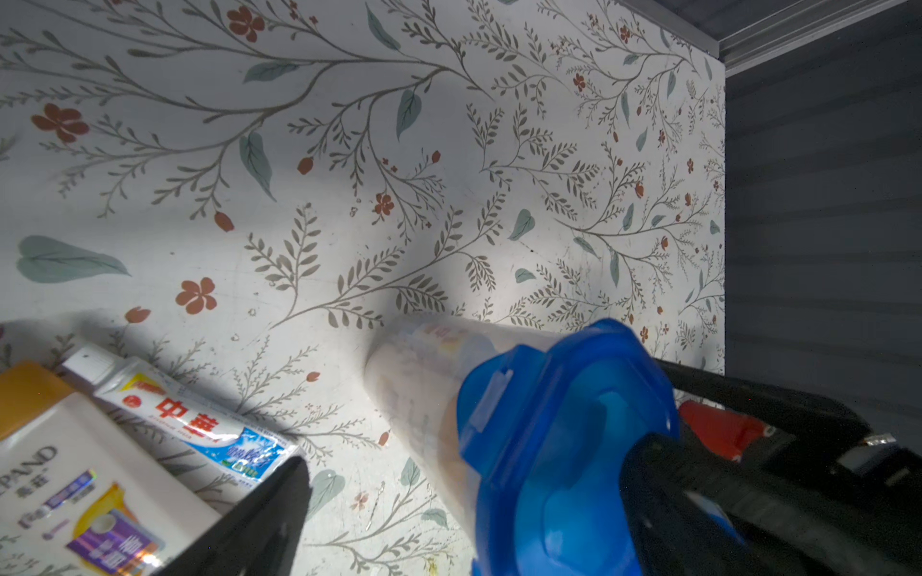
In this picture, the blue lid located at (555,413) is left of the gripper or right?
right

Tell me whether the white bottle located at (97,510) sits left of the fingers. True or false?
true

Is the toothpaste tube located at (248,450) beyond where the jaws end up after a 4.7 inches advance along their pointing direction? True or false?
false

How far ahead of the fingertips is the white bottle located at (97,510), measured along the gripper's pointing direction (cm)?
1.3 centimeters

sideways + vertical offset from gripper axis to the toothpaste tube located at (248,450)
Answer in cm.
10.8 centimeters left, 5.6 centimeters down

